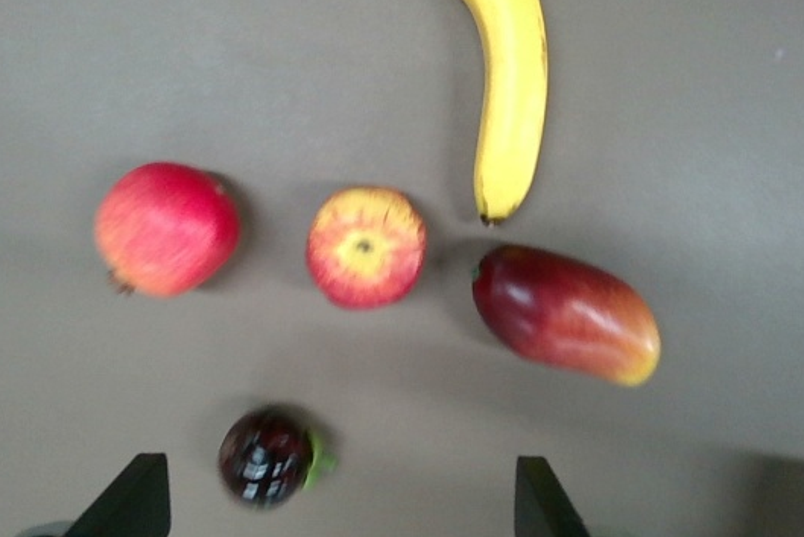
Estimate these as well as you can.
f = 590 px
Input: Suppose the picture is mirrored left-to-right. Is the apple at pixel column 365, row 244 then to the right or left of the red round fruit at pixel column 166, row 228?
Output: left
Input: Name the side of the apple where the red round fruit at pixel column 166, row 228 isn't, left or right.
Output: right
